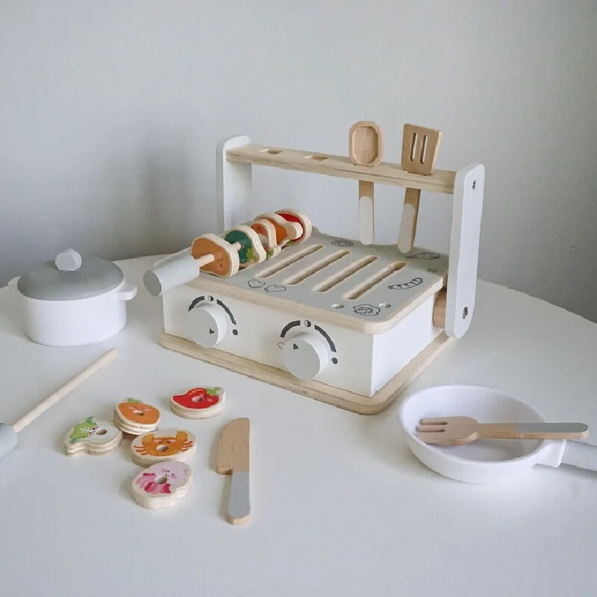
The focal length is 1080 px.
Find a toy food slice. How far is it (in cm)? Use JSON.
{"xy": [163, 446], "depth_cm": 77.5}
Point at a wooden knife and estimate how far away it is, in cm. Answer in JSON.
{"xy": [236, 467], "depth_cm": 75.6}
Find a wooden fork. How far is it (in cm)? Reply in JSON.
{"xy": [492, 431], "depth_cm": 76.9}
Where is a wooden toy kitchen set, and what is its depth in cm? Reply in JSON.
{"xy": [323, 277], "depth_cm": 90.3}
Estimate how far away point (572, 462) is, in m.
0.760
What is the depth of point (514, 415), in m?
0.806
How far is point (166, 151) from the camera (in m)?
1.196
